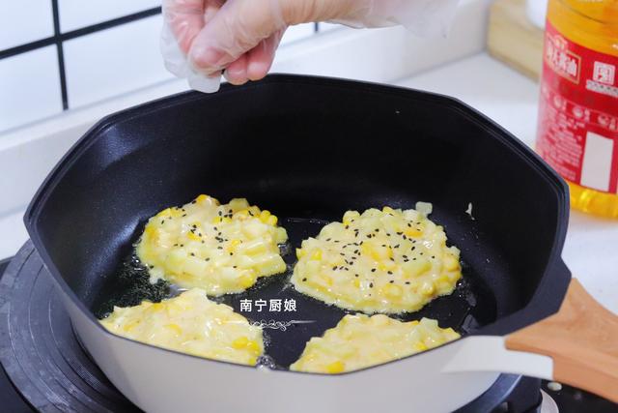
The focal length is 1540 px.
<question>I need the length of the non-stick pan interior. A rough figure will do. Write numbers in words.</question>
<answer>two hundred sixty-five millimetres</answer>
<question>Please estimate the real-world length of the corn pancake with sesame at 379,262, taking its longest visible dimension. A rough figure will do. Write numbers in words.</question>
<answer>eighty-three millimetres</answer>
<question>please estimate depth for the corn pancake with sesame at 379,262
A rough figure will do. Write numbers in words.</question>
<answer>seven hundred eighty-four millimetres</answer>
